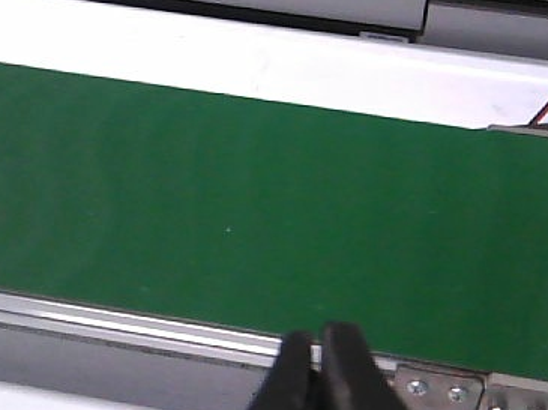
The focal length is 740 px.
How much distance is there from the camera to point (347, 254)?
0.323m

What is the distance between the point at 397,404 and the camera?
0.088 meters

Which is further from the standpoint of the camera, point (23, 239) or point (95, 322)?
point (23, 239)

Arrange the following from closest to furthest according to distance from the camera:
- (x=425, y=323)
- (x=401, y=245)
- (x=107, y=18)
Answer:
(x=425, y=323)
(x=401, y=245)
(x=107, y=18)

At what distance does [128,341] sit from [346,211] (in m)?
0.112

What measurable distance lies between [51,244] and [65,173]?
45mm

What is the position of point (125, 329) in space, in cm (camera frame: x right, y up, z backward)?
(-6.0, -5.1, -30.7)

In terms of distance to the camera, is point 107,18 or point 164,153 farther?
point 107,18

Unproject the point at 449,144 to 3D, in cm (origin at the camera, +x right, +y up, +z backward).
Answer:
(9.0, 3.1, -37.3)

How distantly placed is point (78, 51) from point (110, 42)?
2.4cm

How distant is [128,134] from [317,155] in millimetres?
97

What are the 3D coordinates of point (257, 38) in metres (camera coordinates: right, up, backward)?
(-0.013, 0.127, -0.561)

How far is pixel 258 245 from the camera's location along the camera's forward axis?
327 millimetres

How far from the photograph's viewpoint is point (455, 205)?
1.128 ft

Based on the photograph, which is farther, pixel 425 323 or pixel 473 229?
pixel 473 229

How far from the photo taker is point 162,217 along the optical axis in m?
0.340

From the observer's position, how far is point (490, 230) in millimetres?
332

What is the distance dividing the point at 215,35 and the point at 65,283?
301 mm

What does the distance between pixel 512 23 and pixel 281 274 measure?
0.328 meters

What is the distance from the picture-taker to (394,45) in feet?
1.820

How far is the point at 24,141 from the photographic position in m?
0.376

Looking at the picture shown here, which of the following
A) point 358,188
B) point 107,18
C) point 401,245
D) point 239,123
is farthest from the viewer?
point 107,18

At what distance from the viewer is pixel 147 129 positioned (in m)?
0.382
